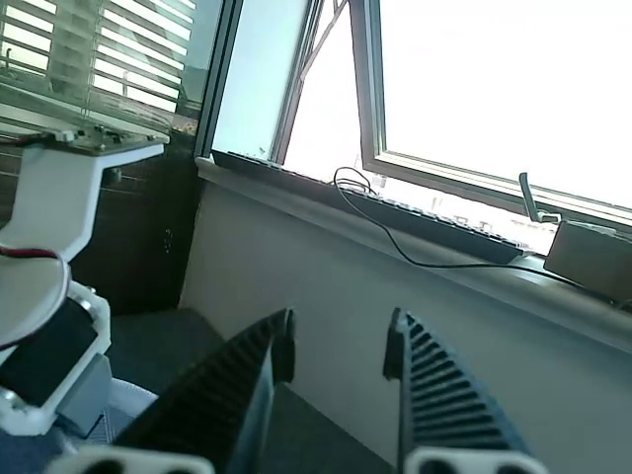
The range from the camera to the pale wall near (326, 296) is 593mm.
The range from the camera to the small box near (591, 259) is 380mm.
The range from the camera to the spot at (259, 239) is 676mm.
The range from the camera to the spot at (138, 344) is 641mm.
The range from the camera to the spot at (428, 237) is 459mm.
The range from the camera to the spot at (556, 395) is 420mm.
